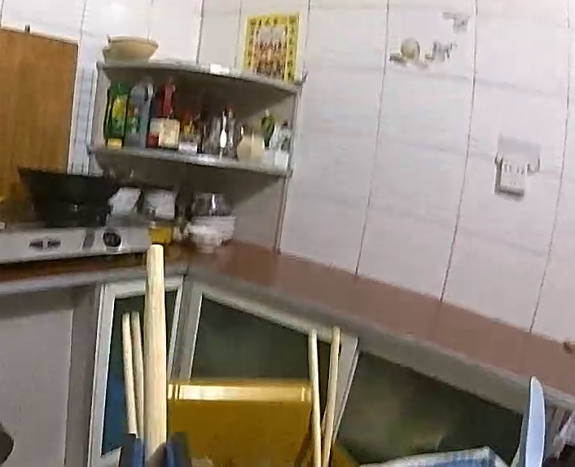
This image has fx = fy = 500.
camera-to-yellow holder box @ <259, 434> distance (feet) = 1.1
depth of point <406, 328> (feet) = 3.9
point <180, 216> depth estimate (feet) = 6.3
point <333, 53> depth value (feet) = 6.0
point <10, 179> distance from viewpoint (feet) = 4.7
the yellow holder box @ <259, 434> to point <180, 216> dist (feet) = 5.4
